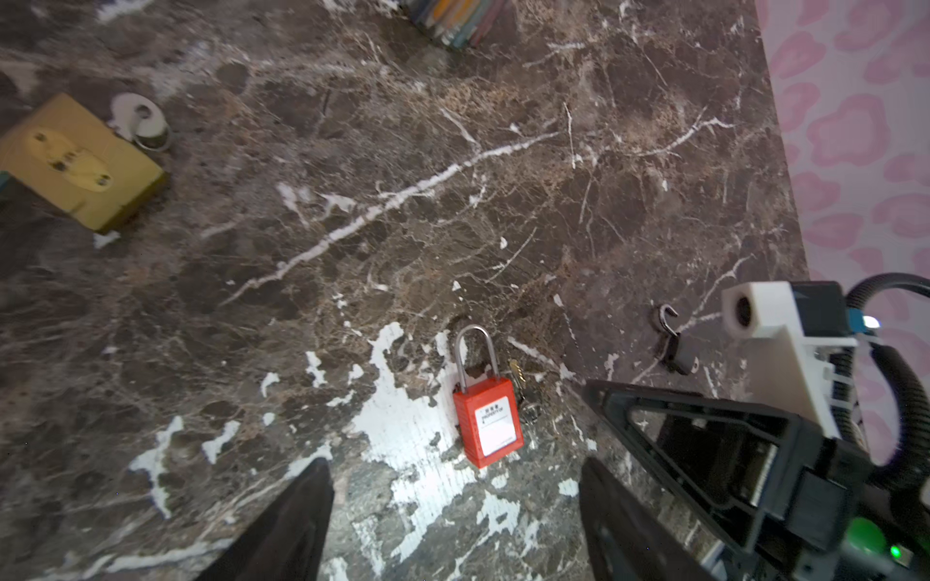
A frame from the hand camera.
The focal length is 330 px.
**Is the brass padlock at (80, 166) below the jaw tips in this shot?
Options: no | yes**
no

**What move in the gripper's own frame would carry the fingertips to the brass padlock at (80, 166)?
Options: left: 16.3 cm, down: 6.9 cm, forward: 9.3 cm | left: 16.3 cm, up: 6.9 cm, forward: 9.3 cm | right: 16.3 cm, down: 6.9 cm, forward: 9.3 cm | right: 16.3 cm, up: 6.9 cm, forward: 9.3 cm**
left: 16.3 cm, up: 6.9 cm, forward: 9.3 cm

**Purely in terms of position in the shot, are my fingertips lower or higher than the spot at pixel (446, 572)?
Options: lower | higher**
higher

